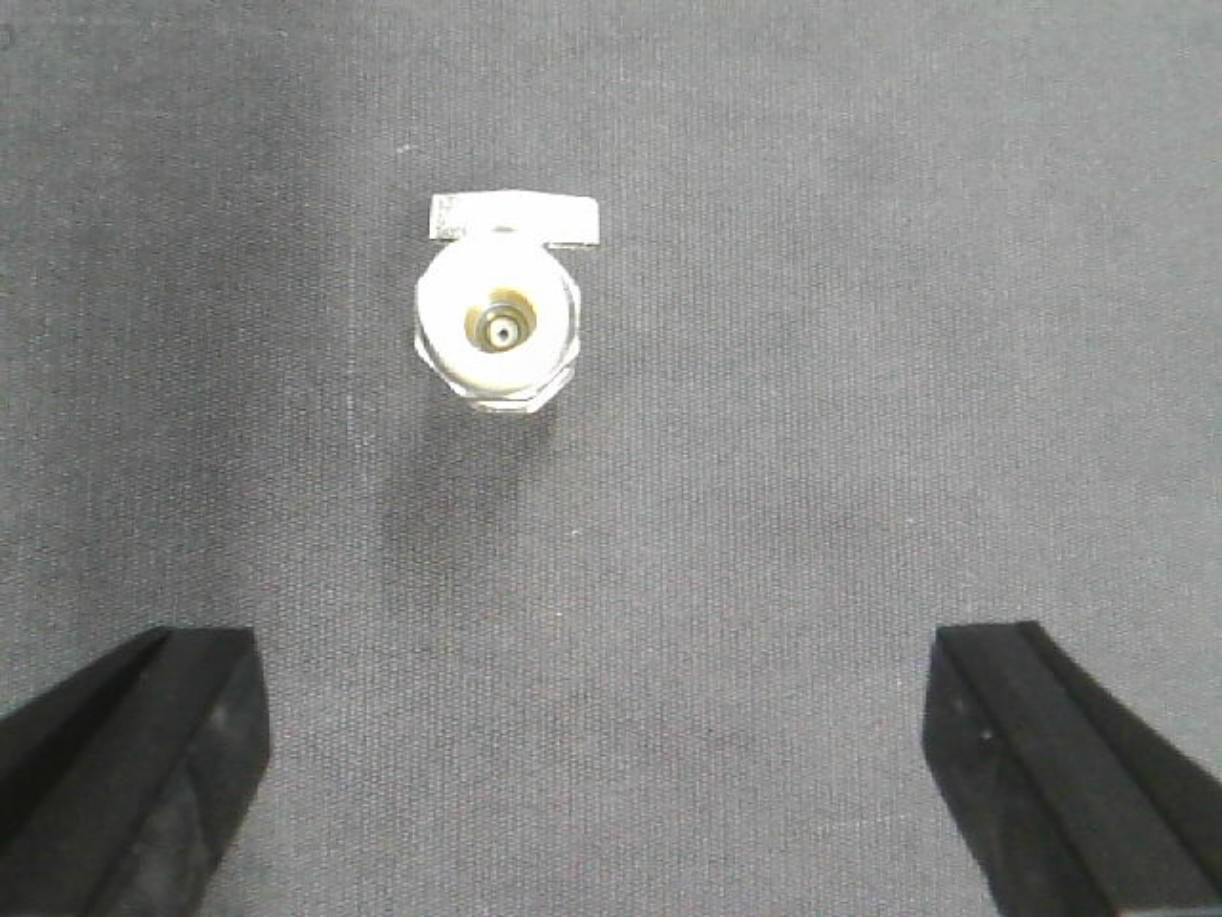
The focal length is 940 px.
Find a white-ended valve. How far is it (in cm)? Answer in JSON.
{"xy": [499, 304], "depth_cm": 22.4}
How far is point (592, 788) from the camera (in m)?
0.292
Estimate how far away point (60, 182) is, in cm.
30.5
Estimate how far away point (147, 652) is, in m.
0.097
